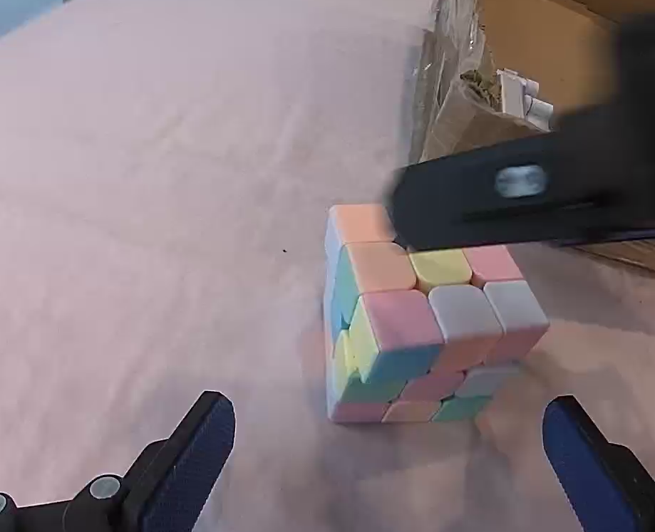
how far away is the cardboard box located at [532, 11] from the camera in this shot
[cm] 33.5
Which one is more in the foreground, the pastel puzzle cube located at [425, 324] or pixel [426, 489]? pastel puzzle cube located at [425, 324]
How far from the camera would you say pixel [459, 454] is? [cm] 14.1
